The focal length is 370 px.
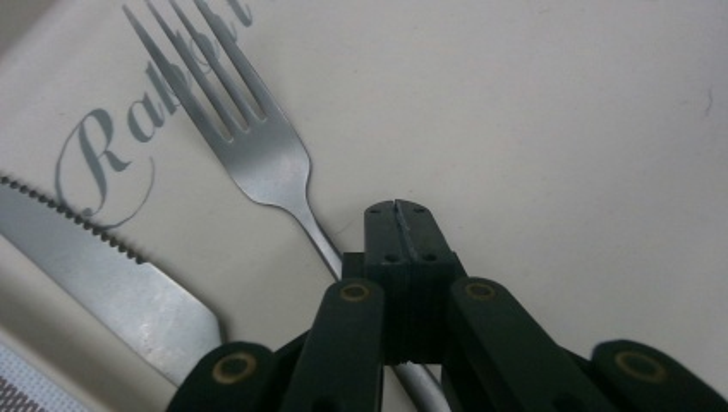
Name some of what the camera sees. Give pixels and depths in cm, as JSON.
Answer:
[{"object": "knife", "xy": [103, 275], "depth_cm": 10.8}, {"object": "fork", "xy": [258, 141], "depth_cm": 11.6}]

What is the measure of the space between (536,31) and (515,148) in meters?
0.04

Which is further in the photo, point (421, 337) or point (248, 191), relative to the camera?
point (248, 191)

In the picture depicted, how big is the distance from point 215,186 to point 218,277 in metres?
0.03

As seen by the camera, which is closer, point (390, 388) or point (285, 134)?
point (390, 388)

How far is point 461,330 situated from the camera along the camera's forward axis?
65 mm

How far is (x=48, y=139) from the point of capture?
113 mm

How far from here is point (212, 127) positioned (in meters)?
0.12

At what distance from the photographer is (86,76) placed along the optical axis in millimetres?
116

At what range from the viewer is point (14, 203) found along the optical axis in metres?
0.11

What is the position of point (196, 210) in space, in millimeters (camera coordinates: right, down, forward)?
(-51, 1, 112)

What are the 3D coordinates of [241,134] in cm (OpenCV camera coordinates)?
(-3.8, -2.2, 11.6)

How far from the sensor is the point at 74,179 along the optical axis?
0.11 metres

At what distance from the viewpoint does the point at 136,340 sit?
105 millimetres

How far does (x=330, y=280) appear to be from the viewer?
11.2 cm

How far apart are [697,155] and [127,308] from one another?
0.610 feet

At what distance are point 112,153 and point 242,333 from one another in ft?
0.22
